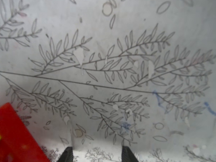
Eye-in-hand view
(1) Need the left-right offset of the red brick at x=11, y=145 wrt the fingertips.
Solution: 6.0 cm to the left, approximately.
